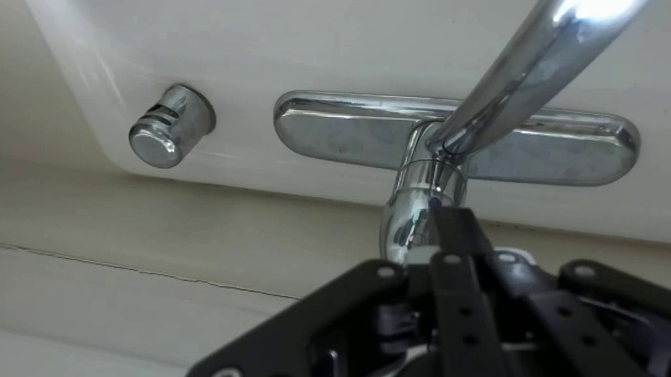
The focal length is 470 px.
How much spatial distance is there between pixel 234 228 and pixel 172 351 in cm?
11.6

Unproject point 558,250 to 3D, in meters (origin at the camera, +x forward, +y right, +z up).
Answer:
(0.382, 0.186, -0.051)

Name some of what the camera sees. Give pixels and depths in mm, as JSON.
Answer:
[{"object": "chrome cap", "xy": [171, 127], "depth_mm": 370}, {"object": "plate", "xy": [339, 137], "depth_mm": 367}]

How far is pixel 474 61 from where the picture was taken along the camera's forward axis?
0.318 meters

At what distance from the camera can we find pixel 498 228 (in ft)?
1.319

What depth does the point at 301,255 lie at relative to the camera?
16.23 inches

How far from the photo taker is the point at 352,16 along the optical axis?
12.84 inches

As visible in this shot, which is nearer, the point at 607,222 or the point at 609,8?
the point at 609,8

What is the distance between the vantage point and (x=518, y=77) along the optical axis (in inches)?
6.49

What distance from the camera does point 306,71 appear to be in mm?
359

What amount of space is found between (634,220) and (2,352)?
50.7cm

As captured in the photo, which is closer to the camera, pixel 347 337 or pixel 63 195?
pixel 347 337

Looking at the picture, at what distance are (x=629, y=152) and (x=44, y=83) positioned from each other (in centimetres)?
48.3

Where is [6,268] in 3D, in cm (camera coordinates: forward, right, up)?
(45.3, -29.8, -7.3)

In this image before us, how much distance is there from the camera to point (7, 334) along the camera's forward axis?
0.404 m

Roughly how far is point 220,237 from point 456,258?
1.116 ft

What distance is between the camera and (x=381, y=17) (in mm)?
320
